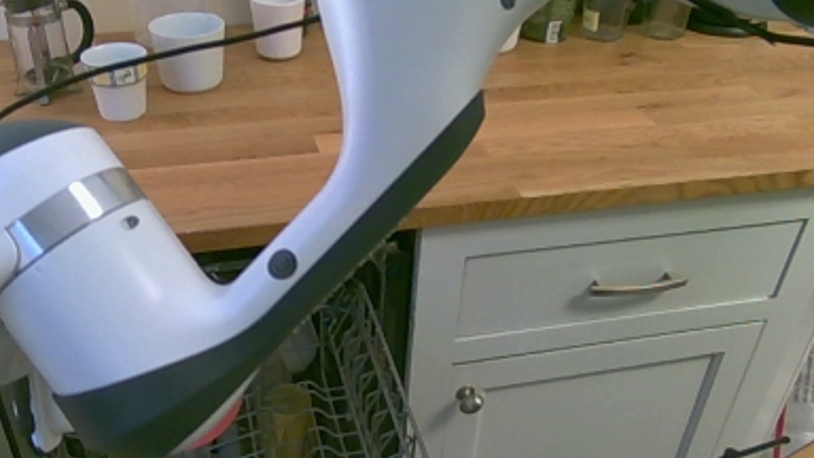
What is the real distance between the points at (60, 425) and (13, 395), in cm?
4.1
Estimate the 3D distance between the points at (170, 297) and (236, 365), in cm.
4.6
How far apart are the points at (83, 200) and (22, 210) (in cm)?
2.8
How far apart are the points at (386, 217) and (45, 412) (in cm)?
29.7
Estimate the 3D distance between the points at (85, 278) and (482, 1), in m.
0.21
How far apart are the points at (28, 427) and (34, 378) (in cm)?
3.2
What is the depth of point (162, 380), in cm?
38.1
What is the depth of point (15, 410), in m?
0.53
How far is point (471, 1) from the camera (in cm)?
33.2
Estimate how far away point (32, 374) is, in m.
0.54
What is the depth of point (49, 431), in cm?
55.8
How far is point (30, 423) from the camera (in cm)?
53.4
